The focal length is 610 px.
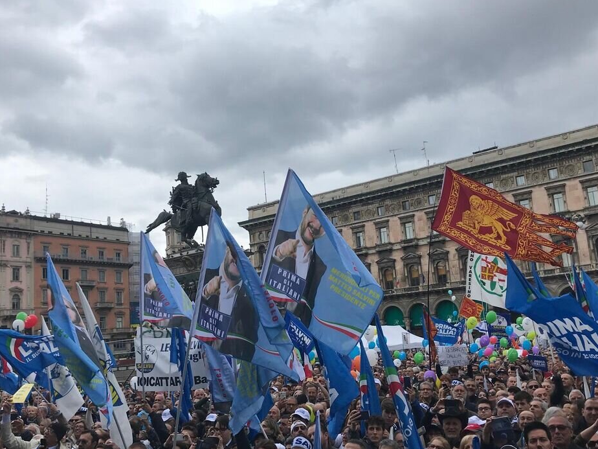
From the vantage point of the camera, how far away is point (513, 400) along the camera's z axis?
8.48 metres

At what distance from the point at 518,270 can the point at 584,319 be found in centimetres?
288

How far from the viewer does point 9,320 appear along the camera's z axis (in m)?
60.1

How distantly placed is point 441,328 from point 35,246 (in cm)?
5623

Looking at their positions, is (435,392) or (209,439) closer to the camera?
(209,439)

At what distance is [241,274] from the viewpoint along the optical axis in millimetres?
6696

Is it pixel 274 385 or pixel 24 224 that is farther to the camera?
pixel 24 224

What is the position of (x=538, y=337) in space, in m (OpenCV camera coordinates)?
(7.77, 3.66, 19.68)

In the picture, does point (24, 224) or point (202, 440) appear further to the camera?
point (24, 224)

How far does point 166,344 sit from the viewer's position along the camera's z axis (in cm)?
1366

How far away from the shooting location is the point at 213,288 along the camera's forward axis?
22.0ft

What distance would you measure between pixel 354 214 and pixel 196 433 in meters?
49.9

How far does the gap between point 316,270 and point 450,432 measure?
7.95ft

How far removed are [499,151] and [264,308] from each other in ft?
154

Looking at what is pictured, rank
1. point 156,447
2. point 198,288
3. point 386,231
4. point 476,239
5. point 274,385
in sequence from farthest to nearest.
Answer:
point 386,231 > point 274,385 > point 476,239 > point 156,447 > point 198,288

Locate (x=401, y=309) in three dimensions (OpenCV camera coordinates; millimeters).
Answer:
(8933, 7399, 52841)

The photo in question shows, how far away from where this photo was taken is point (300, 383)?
48.8 feet

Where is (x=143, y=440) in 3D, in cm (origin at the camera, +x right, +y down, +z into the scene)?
(-212, 296, 824)

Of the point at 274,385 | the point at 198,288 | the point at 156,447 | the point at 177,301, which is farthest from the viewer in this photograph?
the point at 274,385

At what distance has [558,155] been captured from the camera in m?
46.2

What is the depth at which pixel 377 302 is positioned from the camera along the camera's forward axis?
6444 millimetres

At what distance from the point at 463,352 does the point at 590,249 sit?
3386cm

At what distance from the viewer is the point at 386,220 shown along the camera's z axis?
54902 mm
